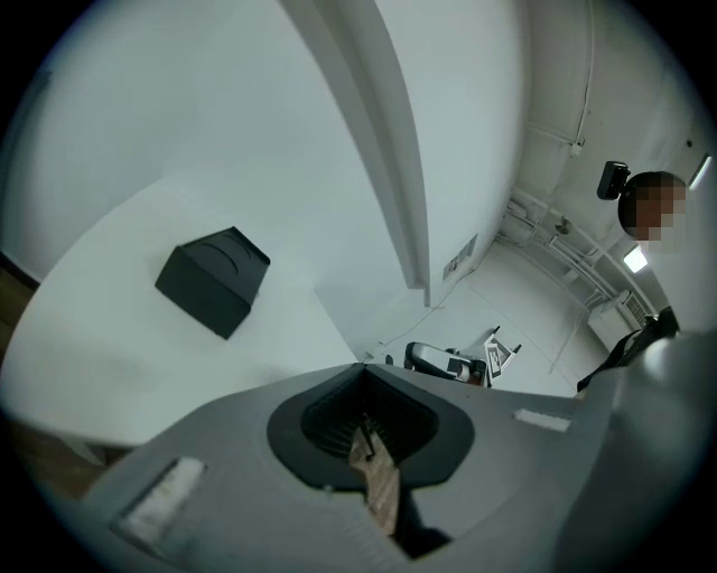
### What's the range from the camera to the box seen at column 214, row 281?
18.7 cm

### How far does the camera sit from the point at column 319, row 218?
64.3 cm

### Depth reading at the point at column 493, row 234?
191.9 cm

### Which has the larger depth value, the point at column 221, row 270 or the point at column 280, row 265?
The point at column 280, row 265

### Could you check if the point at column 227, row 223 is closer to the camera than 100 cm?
Yes

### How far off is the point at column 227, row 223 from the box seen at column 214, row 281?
39.2 cm

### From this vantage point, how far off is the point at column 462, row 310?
200.0 cm

